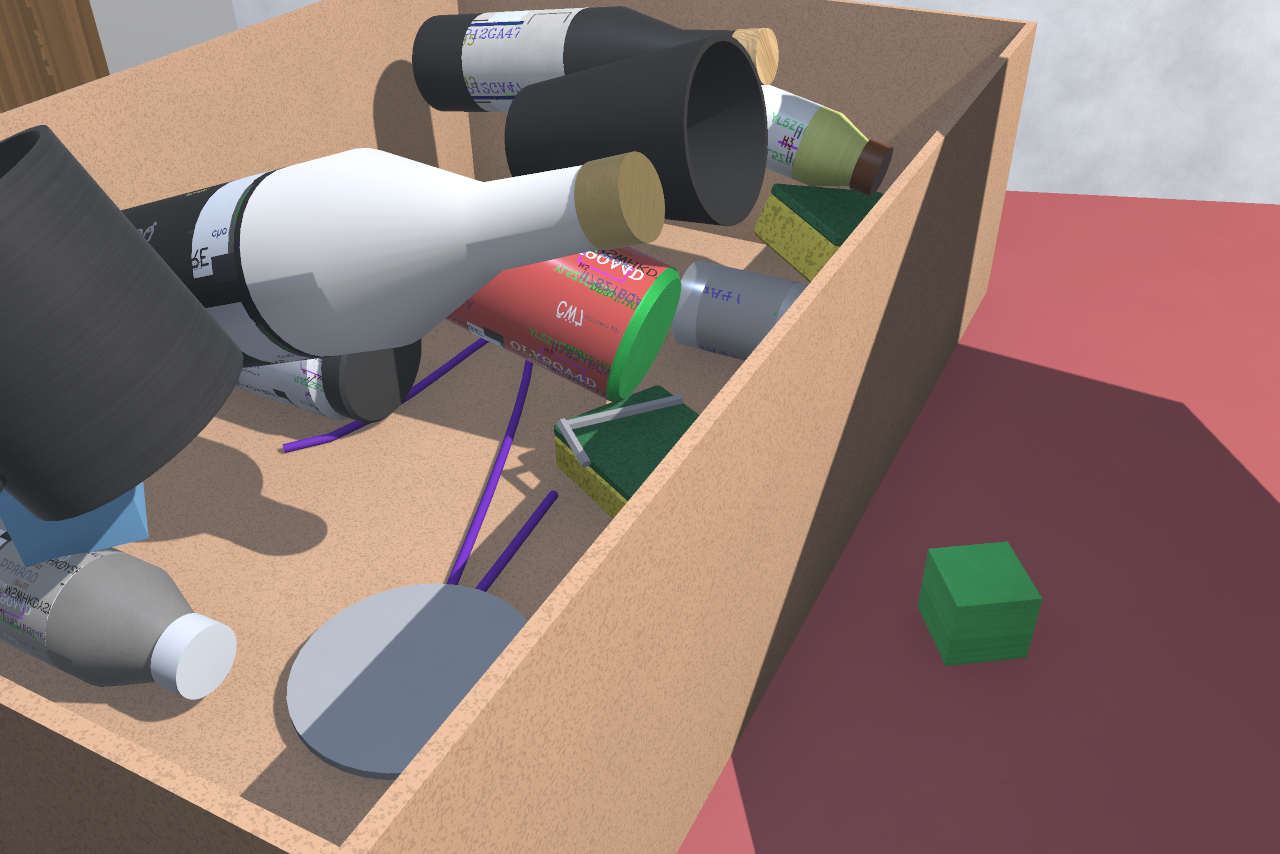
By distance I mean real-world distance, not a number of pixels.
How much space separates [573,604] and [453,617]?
0.753ft

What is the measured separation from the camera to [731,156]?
0.57m

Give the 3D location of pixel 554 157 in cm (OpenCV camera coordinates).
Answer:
(-4.1, -12.9, 53.8)

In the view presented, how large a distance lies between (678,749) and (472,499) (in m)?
0.22

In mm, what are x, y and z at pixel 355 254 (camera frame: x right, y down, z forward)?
(-100, -61, 395)

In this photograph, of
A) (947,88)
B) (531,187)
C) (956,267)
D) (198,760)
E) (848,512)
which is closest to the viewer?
(531,187)

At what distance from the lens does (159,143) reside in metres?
0.60

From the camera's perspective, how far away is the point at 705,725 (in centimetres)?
38.2

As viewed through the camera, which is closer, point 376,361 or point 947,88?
point 376,361

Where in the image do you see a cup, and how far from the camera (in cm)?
(656,125), 49.7 cm

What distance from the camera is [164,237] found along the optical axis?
440 mm

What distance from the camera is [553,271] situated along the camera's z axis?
0.53m

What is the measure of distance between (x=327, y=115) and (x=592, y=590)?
53.7 centimetres

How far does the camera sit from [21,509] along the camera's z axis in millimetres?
420

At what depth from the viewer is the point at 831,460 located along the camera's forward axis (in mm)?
450

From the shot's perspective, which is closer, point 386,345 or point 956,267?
point 386,345

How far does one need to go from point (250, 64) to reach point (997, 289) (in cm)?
47.8

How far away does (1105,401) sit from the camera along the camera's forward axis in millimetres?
621
